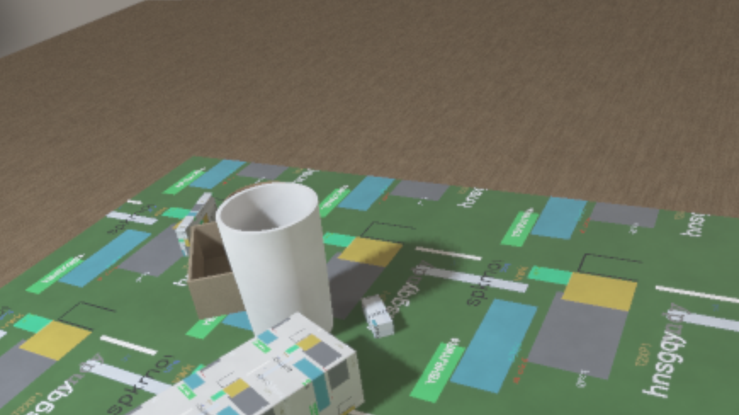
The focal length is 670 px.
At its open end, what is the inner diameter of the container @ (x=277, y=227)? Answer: 97 mm.
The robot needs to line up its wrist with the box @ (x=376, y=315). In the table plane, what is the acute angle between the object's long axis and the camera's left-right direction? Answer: 74 deg.
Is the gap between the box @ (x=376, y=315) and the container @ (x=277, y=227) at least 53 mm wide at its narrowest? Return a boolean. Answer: False
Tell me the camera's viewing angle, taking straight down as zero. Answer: 61 deg.
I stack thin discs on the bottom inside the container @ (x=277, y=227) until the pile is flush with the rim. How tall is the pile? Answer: 156 mm.
